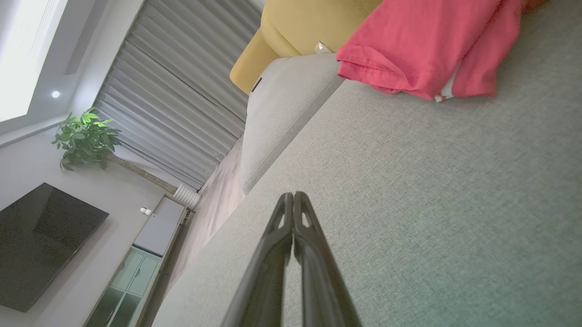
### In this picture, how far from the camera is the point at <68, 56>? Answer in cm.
266 centimetres.

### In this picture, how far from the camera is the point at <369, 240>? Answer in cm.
17 centimetres.

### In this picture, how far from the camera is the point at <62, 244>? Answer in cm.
199 centimetres.

